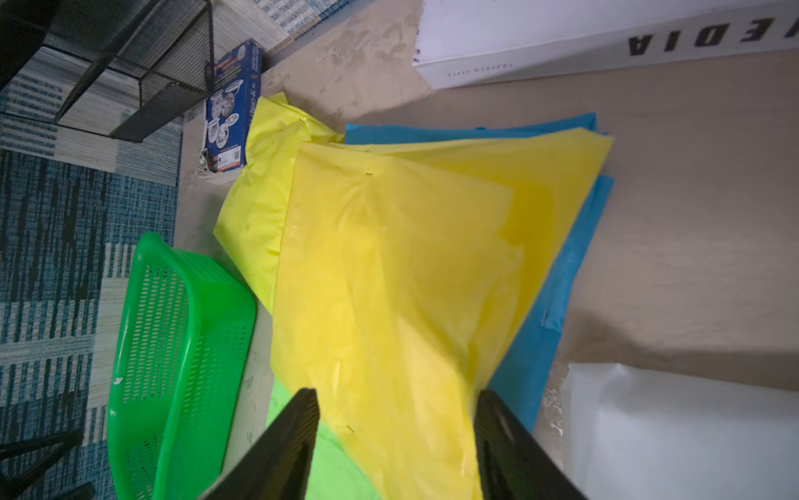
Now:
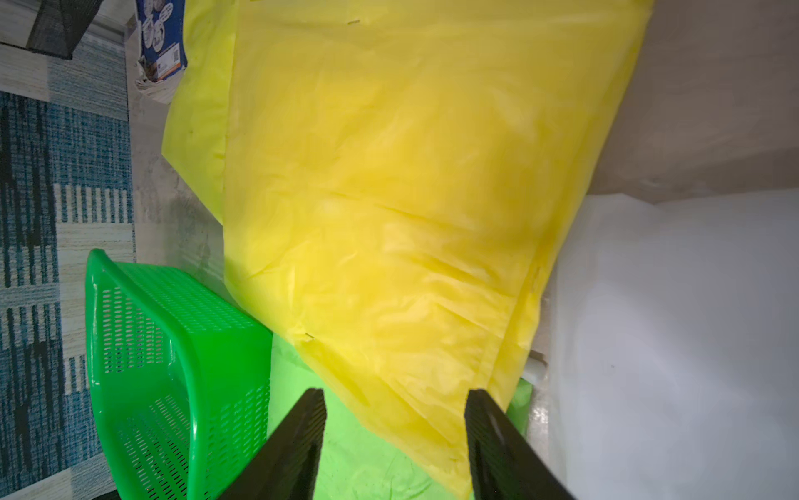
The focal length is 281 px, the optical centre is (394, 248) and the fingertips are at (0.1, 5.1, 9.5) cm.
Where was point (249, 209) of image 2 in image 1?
[300, 307]
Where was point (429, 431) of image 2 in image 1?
out of view
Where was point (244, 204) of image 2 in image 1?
[296, 302]
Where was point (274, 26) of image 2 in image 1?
[320, 165]
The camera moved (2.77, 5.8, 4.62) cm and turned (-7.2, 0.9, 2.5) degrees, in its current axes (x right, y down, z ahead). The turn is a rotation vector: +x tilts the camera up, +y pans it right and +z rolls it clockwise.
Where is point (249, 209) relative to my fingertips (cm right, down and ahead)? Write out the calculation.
Same point in image 1: (300, 307)
Lens distortion: small, but non-square pixels can throw off triangulation
Estimated depth ≈ 25.1 cm
Right of the camera ≈ -13.1 cm
Down from the camera ≈ -3.2 cm
Offset = (right, down, depth) − fingertips = (-13.1, -3.2, 25.1) − (0.1, 5.1, 9.5) = (-13.2, -8.3, 15.6) cm
Between the fingers? no
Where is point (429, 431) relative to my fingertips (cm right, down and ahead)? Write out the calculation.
Same point in image 1: out of view, so can't triangulate
Estimated depth ≈ 15.1 cm
Right of the camera ≈ 1.8 cm
Down from the camera ≈ 9.2 cm
Offset = (right, down, depth) − fingertips = (1.8, 9.2, 15.1) − (0.1, 5.1, 9.5) = (1.7, 4.1, 5.6) cm
Between the fingers? no
